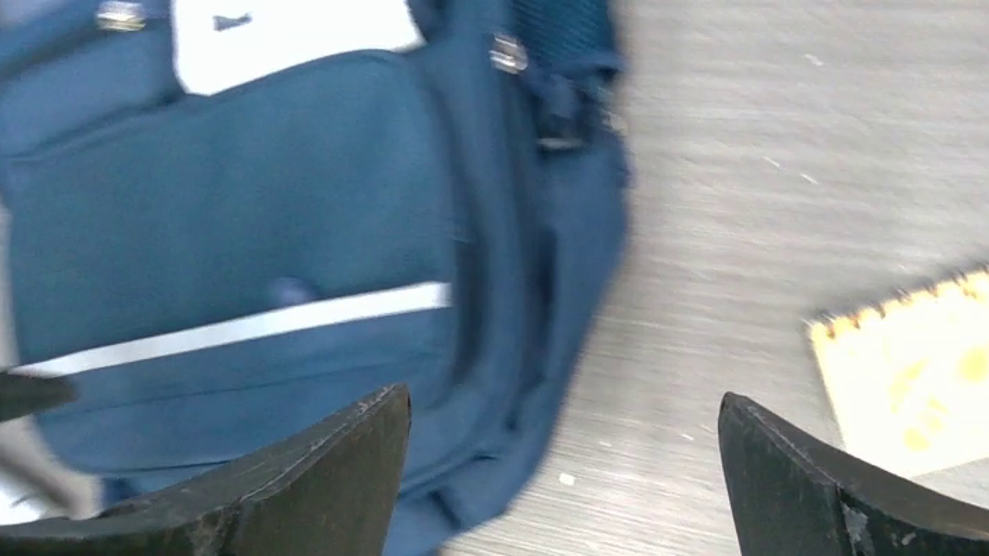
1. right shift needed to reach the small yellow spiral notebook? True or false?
true
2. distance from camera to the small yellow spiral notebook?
About 283 mm.
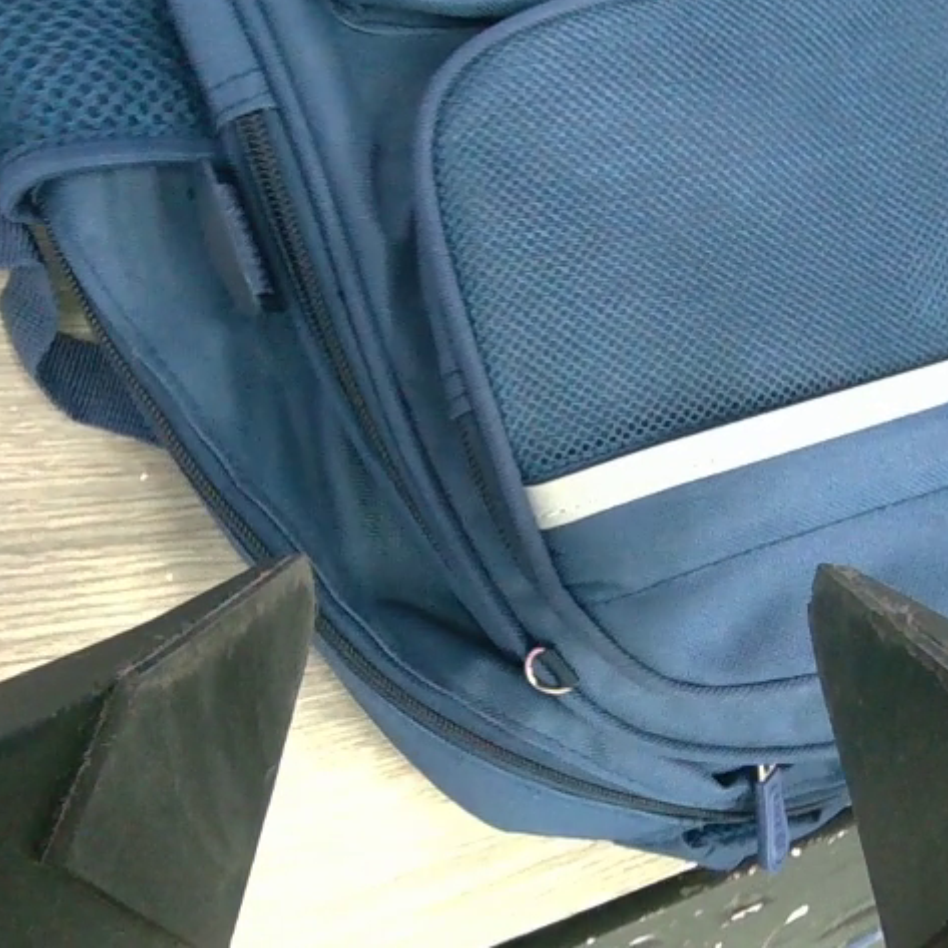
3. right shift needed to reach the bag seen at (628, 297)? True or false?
true
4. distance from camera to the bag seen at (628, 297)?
About 178 mm.
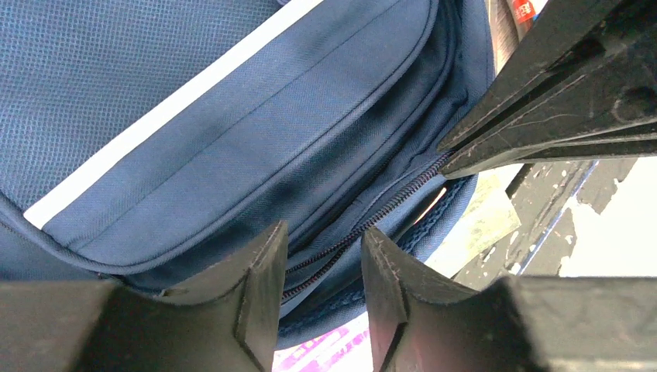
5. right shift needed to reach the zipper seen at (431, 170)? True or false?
true
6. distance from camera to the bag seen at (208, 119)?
About 156 mm.
